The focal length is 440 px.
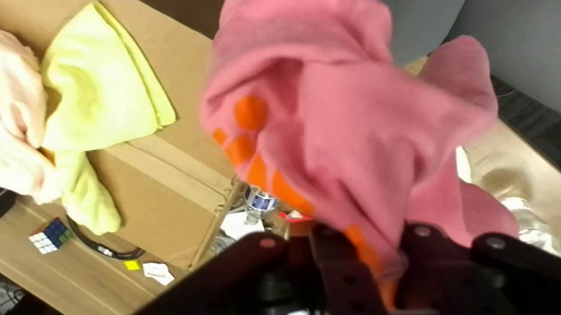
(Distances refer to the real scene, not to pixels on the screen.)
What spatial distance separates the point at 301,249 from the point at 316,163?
2.6 cm

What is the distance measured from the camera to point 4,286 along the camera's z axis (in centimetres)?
260.6

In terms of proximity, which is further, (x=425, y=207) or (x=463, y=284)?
(x=425, y=207)

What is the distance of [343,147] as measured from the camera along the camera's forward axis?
0.424 ft

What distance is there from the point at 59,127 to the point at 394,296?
49.5cm

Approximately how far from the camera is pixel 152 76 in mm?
503

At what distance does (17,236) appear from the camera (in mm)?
1191

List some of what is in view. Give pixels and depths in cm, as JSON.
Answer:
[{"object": "pink t-shirt", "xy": [329, 116], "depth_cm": 13.1}]

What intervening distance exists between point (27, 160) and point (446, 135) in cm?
57.3

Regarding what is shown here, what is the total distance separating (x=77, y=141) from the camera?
0.529m

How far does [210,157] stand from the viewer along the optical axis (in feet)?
1.784

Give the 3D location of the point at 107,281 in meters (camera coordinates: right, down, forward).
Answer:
(-0.472, 0.341, 1.192)

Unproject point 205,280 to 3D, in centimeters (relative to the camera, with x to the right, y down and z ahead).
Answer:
(-1.8, 2.9, 10.3)

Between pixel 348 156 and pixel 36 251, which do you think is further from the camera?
pixel 36 251

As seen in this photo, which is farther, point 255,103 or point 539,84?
point 539,84

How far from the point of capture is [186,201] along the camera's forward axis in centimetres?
59.1

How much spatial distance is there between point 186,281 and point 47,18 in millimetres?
500

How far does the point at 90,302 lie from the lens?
4.149 feet
